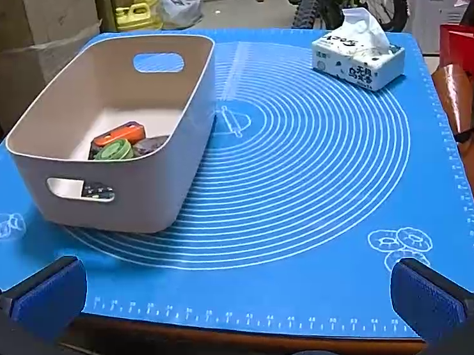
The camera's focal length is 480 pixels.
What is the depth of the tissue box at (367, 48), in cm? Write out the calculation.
Real size ≈ 10.8 cm
Edge pixels: (338, 78), (384, 31)
Apparent size = √((384 − 338)² + (78 − 31)²) = 66 px
Distance = focal length × real size ÷ apparent size = 480 × 10.8 ÷ 66 = 78.5 cm
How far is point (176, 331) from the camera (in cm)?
43.5
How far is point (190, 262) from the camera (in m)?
0.498
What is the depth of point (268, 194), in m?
0.575
